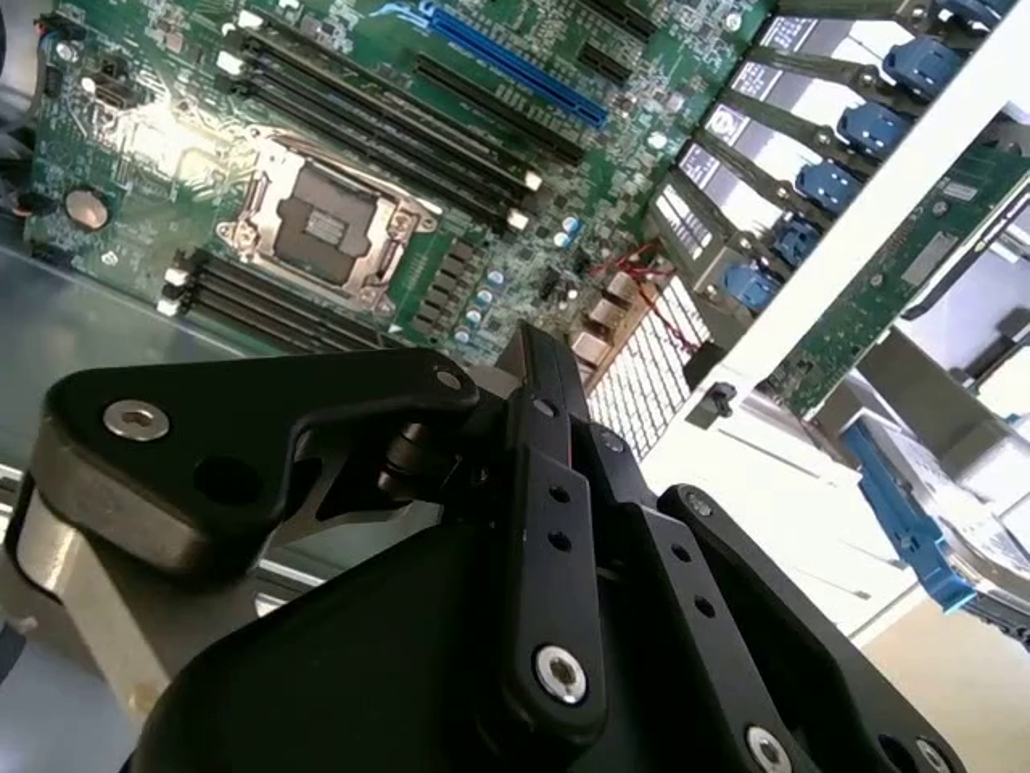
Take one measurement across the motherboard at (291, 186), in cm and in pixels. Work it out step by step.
Actual size ≈ 32.3 cm
Opposite edges: (34, 186), (659, 186)
Size in pixels = 659 - 34 = 625 px
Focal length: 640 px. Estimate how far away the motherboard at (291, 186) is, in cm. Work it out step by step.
Depth = focal length × actual size / size in pixels = 640 × 32.3 / 625 = 33.1 cm
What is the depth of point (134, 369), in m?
0.076
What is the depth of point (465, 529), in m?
0.087
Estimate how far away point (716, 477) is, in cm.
45.2
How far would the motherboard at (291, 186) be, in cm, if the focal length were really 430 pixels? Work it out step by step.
Depth = focal length × actual size / size in pixels = 430 × 32.3 / 625 = 22.2 cm
